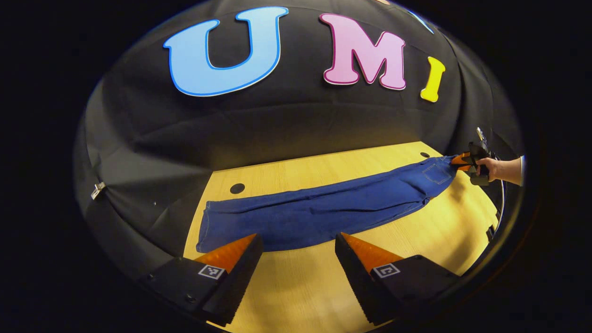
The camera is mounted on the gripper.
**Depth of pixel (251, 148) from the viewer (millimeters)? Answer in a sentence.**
In camera coordinates, pixel (251, 148) has a depth of 451 mm.

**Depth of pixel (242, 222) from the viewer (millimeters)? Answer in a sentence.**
In camera coordinates, pixel (242, 222) has a depth of 344 mm.

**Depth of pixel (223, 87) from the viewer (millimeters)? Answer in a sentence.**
In camera coordinates, pixel (223, 87) has a depth of 277 mm.

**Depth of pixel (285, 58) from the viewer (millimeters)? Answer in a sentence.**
In camera coordinates, pixel (285, 58) has a depth of 269 mm.

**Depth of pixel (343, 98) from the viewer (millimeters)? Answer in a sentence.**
In camera coordinates, pixel (343, 98) has a depth of 382 mm.

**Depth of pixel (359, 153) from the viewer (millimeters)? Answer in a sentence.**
In camera coordinates, pixel (359, 153) has a depth of 548 mm.

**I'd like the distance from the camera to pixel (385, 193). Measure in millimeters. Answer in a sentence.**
Along the camera's viewing axis, pixel (385, 193) is 384 mm out.

